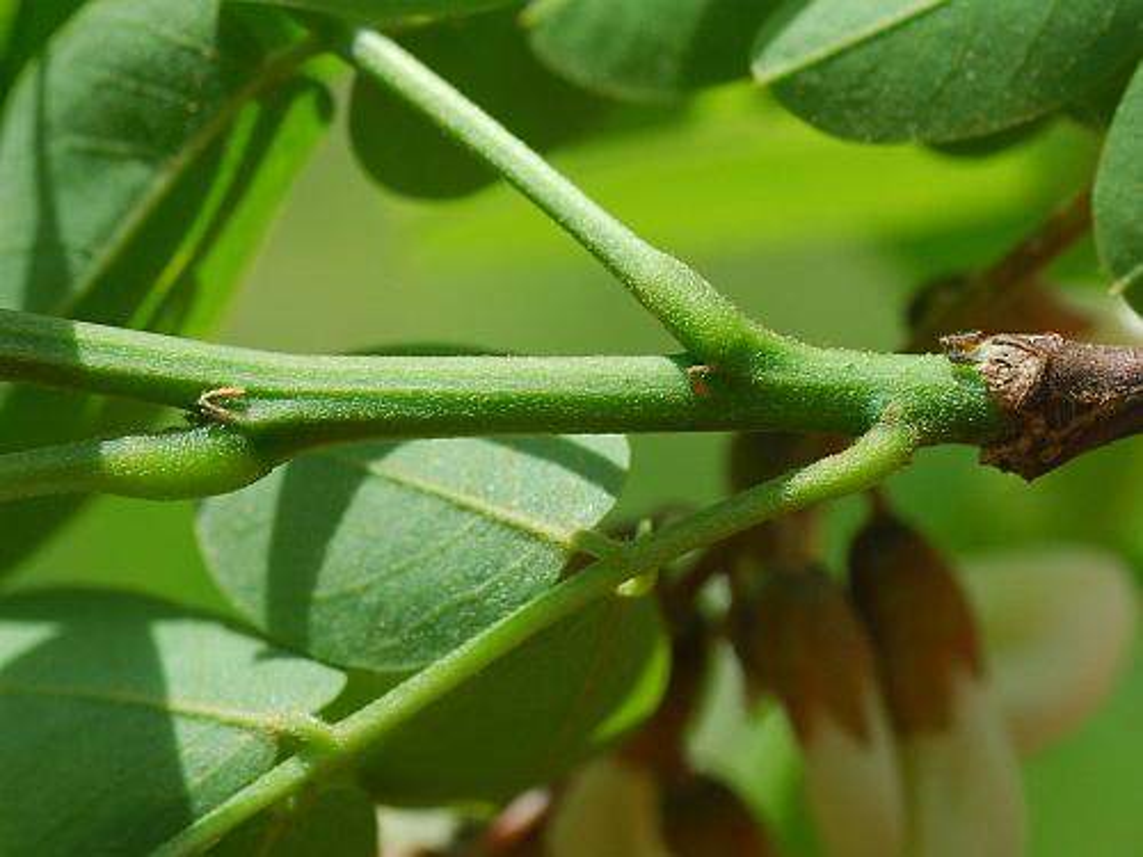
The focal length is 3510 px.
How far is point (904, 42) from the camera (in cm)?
13.7
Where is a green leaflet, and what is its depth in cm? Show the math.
Position in the image: (405, 542)
Edges: (218, 583), (616, 492)
Apparent size = √((616 − 218)² + (583 − 492)²) = 408 px
Real size ≈ 1.6 cm
Depth = focal length × real size / apparent size = 3510 × 1.6 / 408 = 13.8 cm
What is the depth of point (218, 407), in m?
0.122
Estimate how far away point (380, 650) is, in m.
0.137
